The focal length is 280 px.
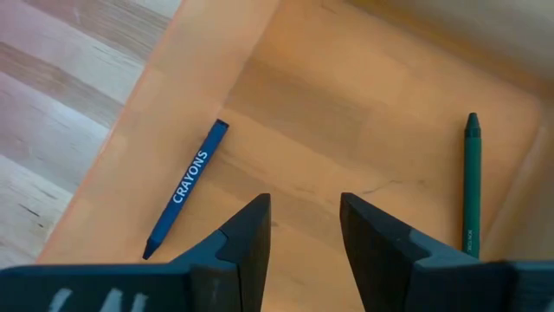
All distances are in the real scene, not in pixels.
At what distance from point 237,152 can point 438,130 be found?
11.7 cm

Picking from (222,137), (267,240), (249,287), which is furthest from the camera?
(222,137)

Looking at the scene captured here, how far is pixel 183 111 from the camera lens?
0.167m

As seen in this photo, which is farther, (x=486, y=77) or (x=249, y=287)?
(x=486, y=77)

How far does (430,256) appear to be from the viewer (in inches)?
2.40

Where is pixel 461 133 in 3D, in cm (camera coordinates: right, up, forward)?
(10.4, 1.3, 16.2)

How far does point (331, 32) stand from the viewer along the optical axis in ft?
0.548

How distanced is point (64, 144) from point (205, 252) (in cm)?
15.6

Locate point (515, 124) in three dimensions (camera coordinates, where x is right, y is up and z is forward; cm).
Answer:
(13.5, 1.9, 16.1)

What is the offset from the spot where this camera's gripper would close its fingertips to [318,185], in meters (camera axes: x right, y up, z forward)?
(0.011, 0.002, 0.053)

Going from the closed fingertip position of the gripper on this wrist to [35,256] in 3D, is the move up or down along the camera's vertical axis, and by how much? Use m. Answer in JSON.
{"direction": "down", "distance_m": 0.040}

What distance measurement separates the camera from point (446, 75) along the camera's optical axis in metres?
0.164

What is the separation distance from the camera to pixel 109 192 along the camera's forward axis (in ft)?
0.540

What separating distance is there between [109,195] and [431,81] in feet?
0.658

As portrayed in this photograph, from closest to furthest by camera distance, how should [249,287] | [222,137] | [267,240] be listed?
[249,287] → [267,240] → [222,137]

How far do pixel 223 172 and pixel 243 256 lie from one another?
0.347ft

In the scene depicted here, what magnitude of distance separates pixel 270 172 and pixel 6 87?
16.8 centimetres

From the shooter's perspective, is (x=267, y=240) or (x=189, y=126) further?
(x=189, y=126)

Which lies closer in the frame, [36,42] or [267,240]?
[267,240]

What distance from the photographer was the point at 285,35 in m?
0.167

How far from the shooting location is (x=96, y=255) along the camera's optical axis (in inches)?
6.40

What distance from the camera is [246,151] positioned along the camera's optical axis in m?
0.164

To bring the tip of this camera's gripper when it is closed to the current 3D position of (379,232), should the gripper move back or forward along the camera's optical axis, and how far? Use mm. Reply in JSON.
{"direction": "back", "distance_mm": 36}

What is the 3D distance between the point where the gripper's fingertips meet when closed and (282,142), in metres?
0.062

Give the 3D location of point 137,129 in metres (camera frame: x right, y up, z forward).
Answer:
(-0.086, 0.016, 0.167)

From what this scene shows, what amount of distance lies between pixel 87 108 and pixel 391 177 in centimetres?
18.4

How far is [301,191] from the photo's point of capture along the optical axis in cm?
16.2
